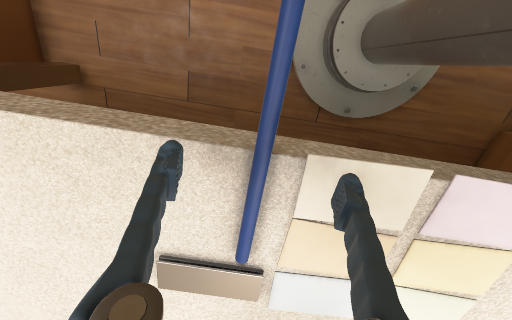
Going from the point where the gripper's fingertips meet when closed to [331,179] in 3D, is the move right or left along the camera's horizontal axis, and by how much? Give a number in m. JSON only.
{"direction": "right", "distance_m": 0.070}

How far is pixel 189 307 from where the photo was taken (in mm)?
305

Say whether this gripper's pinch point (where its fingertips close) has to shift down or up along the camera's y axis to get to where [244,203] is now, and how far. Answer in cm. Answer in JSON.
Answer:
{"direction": "down", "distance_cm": 3.5}

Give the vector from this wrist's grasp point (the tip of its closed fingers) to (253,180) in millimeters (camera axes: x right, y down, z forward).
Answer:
(-6, 8, 21)

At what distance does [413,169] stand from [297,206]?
0.114 m

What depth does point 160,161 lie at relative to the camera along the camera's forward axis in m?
0.142

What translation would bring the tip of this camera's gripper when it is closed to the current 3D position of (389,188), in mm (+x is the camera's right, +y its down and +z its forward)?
(127, 17, 33)

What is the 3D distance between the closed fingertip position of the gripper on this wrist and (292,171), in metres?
0.046

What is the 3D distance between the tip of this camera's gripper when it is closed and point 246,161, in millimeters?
34

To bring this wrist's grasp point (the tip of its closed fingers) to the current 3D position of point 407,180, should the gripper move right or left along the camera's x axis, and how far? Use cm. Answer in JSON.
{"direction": "right", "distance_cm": 14.2}

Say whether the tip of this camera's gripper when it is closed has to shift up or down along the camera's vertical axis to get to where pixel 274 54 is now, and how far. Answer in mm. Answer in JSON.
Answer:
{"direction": "up", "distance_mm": 88}

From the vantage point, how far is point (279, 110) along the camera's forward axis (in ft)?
0.565

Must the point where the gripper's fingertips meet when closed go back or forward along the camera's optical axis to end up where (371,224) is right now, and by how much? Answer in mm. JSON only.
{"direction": "back", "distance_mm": 55}

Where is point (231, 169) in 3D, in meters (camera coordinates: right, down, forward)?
(-0.024, 0.009, 0.210)

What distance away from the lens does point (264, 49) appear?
80.6cm

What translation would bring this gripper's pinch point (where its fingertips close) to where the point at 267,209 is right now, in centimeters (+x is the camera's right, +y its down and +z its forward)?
(0.9, 4.2, 5.2)

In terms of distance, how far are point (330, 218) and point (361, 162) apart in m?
0.069

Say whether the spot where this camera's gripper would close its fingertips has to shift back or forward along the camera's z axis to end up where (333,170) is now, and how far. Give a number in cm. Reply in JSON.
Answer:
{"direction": "forward", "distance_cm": 2.7}

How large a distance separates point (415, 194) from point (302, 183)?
0.368 ft

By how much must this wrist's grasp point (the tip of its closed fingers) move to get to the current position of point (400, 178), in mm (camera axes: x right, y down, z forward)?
(135, 7, 28)
